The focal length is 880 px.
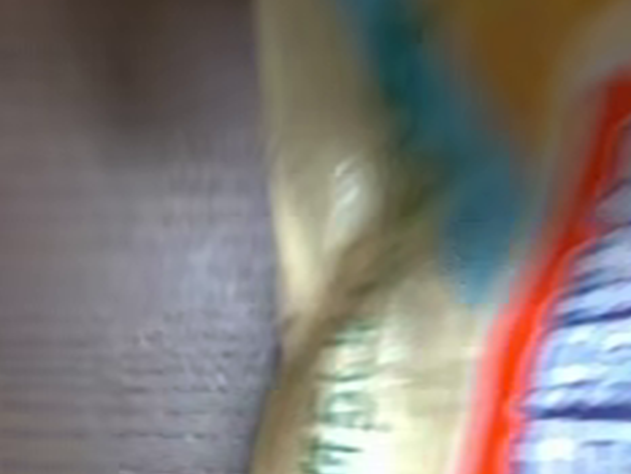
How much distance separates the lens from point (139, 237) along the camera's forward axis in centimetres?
14.3

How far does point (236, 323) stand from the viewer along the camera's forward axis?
0.487 feet

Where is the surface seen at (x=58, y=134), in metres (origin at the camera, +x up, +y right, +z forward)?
(0.016, -0.040, 0.136)

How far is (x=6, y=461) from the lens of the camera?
0.16 m

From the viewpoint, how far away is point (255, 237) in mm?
142

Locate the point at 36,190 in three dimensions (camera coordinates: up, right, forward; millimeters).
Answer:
(7, -44, 140)

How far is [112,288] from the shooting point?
0.482ft

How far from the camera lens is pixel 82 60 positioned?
0.13 metres

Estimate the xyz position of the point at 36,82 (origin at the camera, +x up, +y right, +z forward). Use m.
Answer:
(0.024, -0.042, 0.133)

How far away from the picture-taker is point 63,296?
148 millimetres

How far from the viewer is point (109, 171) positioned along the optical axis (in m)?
0.14

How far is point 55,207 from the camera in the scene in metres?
0.14
